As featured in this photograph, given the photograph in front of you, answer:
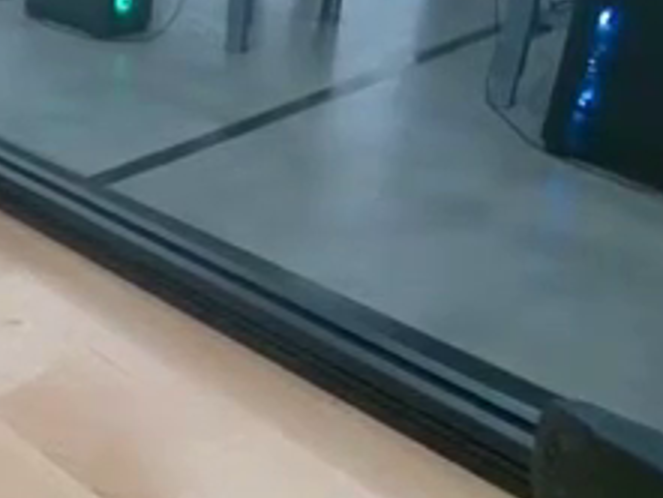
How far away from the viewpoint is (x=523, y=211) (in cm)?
246.7

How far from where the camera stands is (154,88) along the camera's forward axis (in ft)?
9.709

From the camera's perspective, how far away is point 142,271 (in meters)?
0.426

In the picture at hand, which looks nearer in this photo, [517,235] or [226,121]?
[517,235]

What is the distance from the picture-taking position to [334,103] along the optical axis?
2.982 metres

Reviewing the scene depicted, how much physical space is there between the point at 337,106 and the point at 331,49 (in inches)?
21.68

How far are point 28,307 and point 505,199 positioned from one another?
2.179 m

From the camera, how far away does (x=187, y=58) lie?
10.645 feet

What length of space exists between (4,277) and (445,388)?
0.635 feet

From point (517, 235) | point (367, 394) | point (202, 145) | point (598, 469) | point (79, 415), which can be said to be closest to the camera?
point (598, 469)

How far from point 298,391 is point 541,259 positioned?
1939 mm

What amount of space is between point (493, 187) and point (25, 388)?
2.285 meters

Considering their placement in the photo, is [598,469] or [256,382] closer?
[598,469]

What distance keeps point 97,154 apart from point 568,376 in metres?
1.285

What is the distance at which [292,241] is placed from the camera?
7.215ft

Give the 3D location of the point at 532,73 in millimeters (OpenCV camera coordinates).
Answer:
(566, -514, 3139)

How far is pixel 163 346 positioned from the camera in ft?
1.269

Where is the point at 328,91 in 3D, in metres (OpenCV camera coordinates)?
(-0.023, -0.478, 3.081)

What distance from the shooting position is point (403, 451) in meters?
0.351

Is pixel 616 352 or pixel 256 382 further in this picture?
pixel 616 352

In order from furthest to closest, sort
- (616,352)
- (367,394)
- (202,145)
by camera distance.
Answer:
(202,145) → (616,352) → (367,394)

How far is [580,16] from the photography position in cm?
257.6

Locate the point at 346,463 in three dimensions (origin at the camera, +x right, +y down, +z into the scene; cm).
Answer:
(0.4, 7.3, 34.0)
